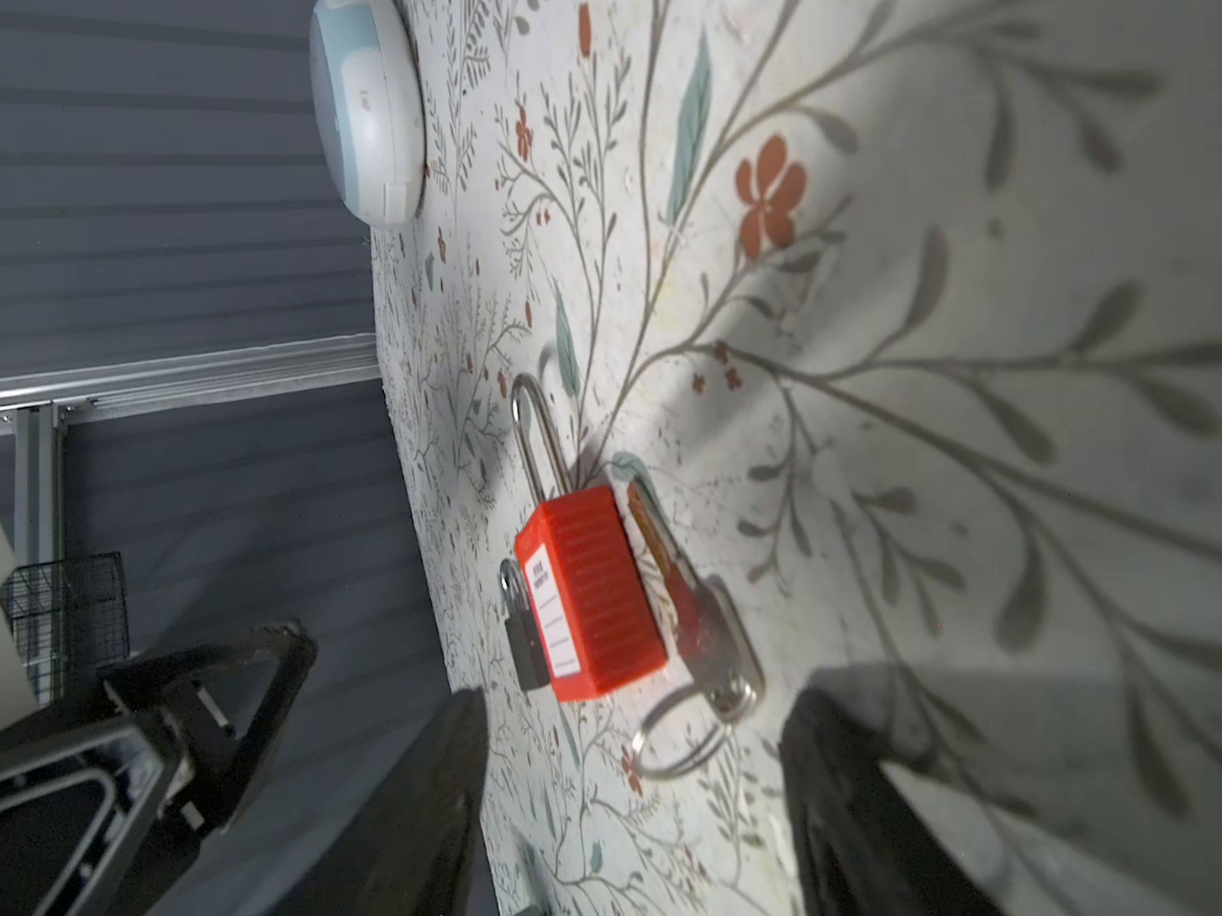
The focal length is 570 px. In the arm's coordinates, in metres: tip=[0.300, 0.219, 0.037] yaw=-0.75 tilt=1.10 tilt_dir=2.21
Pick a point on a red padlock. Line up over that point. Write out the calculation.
Red padlock: pixel (596, 623)
Spot straight below the gripper: (755, 666)
Gap right in the image ≈ -0.039 m
Gap up in the image ≈ -0.011 m (measured parallel to the ground, though from here the point appears above the landing spot)
Image right, in the arm's axes = (cos(yaw), sin(yaw)) = (cos(-0.75), sin(-0.75)) = (0.732, -0.682)
Image up, in the arm's axes = (-sin(yaw), cos(yaw)) = (0.682, 0.732)
Move = gap right × image right + gap up × image up = -0.039 × (0.732, -0.682) + (-0.011) × (0.682, 0.732) = (-0.036, 0.019) m
Target = tip + move = (0.300, 0.219) + (-0.036, 0.019) = (0.264, 0.238) m
Length of the move = √((-0.036)² + 0.019²) = 0.041 m
Lined up to begin with (within 0.02 m)? 0.041 ≥ 0.02, so no
